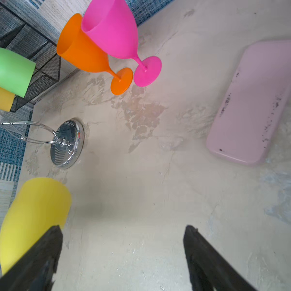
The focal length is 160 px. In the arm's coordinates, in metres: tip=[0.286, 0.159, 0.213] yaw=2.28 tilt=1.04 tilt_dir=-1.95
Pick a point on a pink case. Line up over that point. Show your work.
Pink case: pixel (256, 101)
Where the gripper would land: (206, 226)
Error right in the image: about 0.097 m
Error up in the image: about 0.147 m
Image right, in the arm's axes = (cos(yaw), sin(yaw)) = (cos(2.28), sin(2.28)) = (-0.651, 0.759)
Image up, in the arm's axes = (-sin(yaw), cos(yaw)) = (-0.759, -0.651)
Move = error right * image right + error up * image up = 0.097 * (-0.651, 0.759) + 0.147 * (-0.759, -0.651) = (-0.175, -0.022) m
Goal = tip + move = (0.286, 0.159) + (-0.175, -0.022) = (0.111, 0.137) m
Length of the move = sqrt((-0.175)^2 + (-0.022)^2) = 0.176 m
Lined up to begin with (within 0.02 m)? 0.176 >= 0.02, so no
